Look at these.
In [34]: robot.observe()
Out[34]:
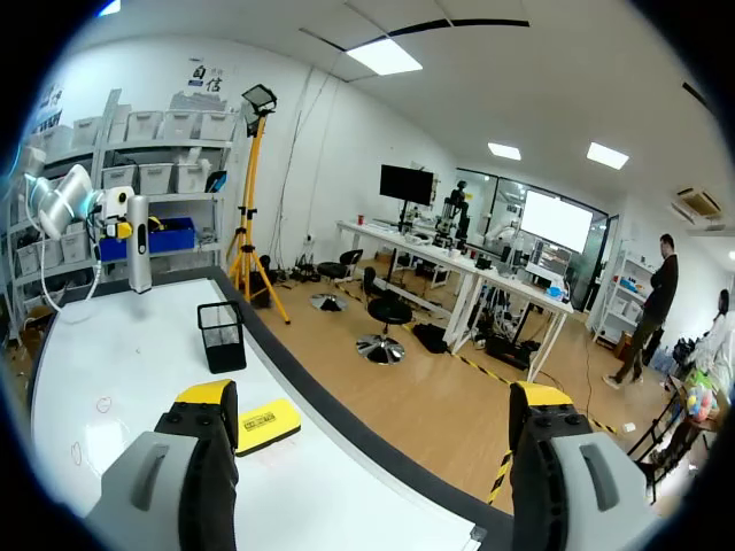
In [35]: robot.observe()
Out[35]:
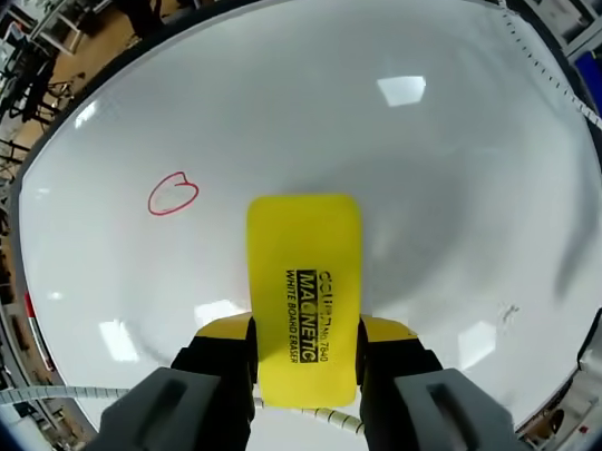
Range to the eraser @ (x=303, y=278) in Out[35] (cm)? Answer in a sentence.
It's about 9 centimeters away.
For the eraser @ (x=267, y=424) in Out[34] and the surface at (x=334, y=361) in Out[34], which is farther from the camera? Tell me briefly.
Farther: the surface at (x=334, y=361) in Out[34]
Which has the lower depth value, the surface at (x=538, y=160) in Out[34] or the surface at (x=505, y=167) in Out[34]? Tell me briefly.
Going with the surface at (x=538, y=160) in Out[34].
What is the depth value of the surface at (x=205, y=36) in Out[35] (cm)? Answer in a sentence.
It's about 14 centimeters away.
